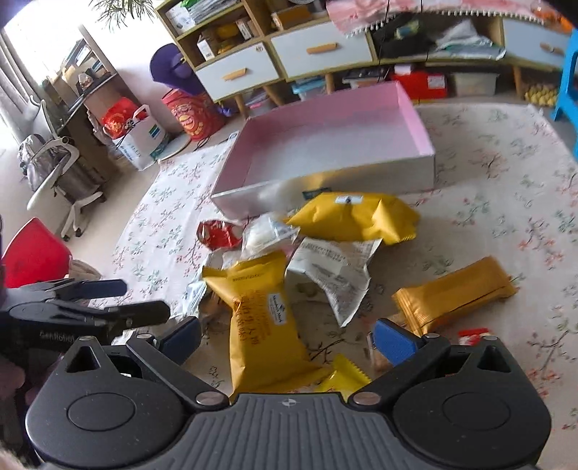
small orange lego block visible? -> no
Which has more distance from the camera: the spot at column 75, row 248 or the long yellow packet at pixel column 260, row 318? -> spot at column 75, row 248
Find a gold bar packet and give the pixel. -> column 455, row 293
